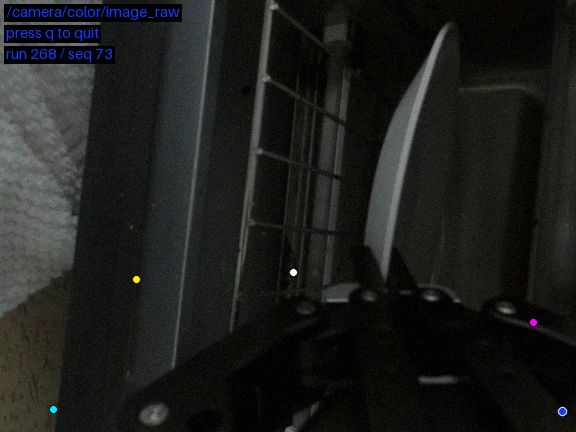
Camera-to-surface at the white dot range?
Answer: 0.273 m.
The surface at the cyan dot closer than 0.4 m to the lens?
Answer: Yes.
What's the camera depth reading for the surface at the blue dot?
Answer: 0.075 m.
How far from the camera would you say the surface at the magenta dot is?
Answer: 0.112 m.
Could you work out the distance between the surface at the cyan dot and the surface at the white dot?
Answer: 0.140 m.
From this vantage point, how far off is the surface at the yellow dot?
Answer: 0.184 m.
